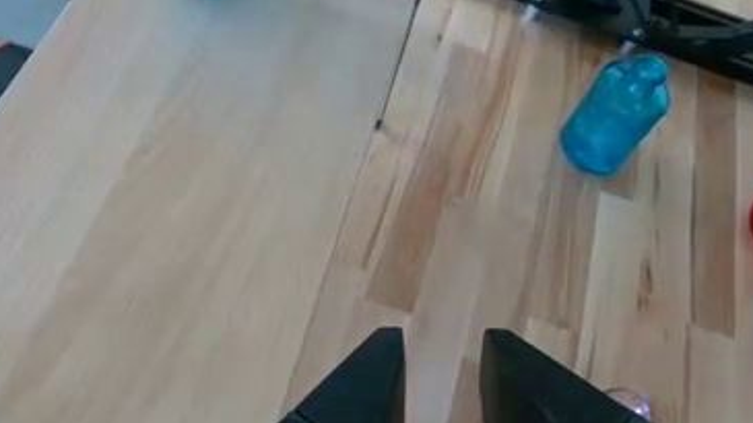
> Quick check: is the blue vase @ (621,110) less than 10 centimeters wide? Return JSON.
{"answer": true}
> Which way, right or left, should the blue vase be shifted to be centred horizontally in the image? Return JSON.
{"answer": "left"}
